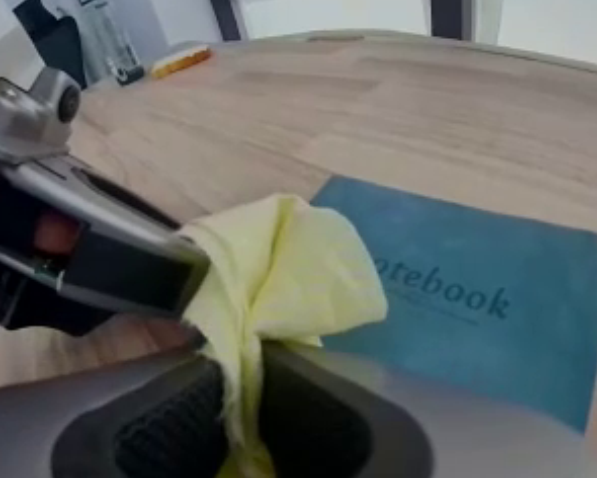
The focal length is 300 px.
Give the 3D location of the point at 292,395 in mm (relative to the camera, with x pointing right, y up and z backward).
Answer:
(-1, -46, -88)

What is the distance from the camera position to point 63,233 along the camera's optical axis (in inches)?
3.18

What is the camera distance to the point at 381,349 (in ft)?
0.376

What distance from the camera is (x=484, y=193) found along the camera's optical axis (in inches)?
6.64

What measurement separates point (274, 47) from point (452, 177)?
0.459 m

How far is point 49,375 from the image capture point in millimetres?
130

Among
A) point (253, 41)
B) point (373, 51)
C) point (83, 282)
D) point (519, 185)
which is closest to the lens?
point (83, 282)

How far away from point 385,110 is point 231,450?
0.858 ft

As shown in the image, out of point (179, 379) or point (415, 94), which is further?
point (415, 94)

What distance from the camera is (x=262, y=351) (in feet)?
0.332

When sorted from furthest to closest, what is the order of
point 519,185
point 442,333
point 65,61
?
1. point 65,61
2. point 519,185
3. point 442,333

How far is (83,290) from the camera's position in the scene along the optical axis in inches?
3.27

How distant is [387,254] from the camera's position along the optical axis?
0.463ft

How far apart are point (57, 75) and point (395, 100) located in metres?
0.263

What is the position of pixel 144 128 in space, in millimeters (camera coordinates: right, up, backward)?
(-194, 138, -339)

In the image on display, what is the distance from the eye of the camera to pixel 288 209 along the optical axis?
4.80 inches

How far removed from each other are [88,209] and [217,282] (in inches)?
1.88

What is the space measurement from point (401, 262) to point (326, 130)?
151 millimetres

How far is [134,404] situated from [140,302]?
43 mm

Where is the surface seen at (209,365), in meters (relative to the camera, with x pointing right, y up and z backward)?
(-0.025, -0.037, -0.085)

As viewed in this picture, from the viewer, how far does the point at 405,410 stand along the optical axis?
0.066m

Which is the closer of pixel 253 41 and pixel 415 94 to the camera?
pixel 415 94

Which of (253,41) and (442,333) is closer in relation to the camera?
(442,333)
